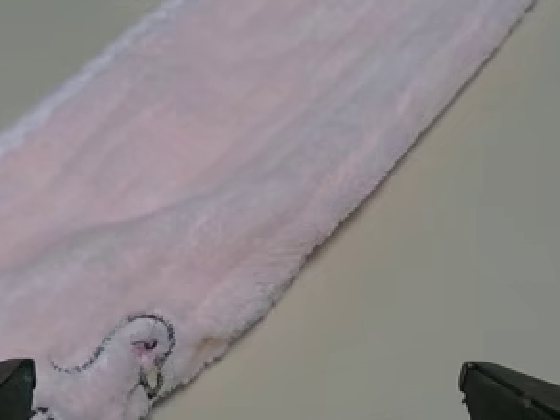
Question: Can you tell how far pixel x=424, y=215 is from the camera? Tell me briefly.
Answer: It's about 22.6 centimetres away.

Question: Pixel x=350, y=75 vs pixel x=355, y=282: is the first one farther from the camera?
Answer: yes

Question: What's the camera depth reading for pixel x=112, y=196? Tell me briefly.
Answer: 22.5 centimetres, roughly.

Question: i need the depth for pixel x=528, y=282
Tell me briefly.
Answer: The depth is 20.8 centimetres.

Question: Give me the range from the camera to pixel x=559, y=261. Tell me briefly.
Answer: Looks like 21.3 centimetres.

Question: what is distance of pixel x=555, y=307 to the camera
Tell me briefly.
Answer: Maybe 20.2 centimetres.

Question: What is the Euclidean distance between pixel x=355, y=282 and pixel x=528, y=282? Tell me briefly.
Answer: It comes to 4.4 centimetres.

